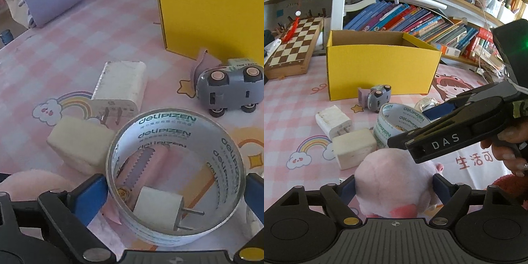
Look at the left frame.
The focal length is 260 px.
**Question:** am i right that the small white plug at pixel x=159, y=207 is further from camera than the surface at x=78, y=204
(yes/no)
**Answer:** yes

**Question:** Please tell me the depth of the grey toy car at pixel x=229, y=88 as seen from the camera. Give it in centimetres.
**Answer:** 19.7 centimetres

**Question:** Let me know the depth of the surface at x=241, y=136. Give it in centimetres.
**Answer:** 20.7 centimetres

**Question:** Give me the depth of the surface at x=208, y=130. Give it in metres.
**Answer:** 0.153 metres

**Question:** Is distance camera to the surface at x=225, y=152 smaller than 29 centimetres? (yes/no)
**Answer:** yes

